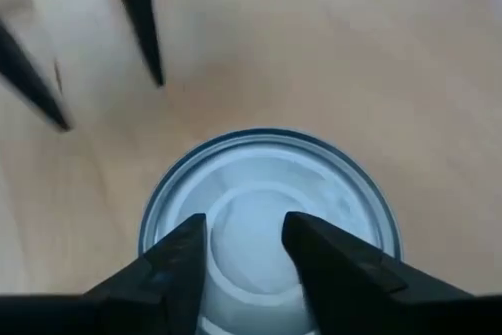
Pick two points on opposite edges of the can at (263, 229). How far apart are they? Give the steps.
Physical span: about 6.7 cm
Edges: (214, 138), (305, 304)
Span in pixels = sqrt((305 - 214)^2 + (304 - 138)^2) = 189 px
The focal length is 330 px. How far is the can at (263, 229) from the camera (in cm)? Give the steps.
Depth = focal length * physical span / span in pixels = 330 * 6.7 / 189 = 11.7 cm
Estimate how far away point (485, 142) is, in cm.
13.0
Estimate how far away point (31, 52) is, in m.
0.176
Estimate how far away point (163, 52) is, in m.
0.166
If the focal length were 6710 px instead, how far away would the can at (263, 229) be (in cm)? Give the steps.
Depth = focal length * physical span / span in pixels = 6710 * 6.7 / 189 = 237.9 cm
